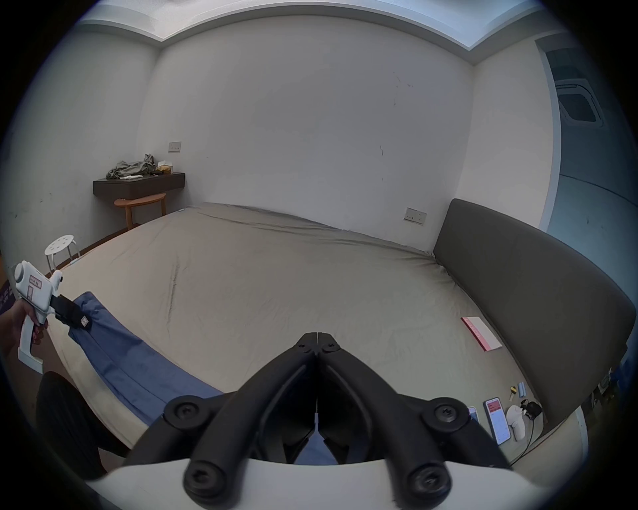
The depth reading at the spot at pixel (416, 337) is 54cm.
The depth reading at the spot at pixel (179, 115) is 110cm.
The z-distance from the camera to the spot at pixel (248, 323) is 47cm.
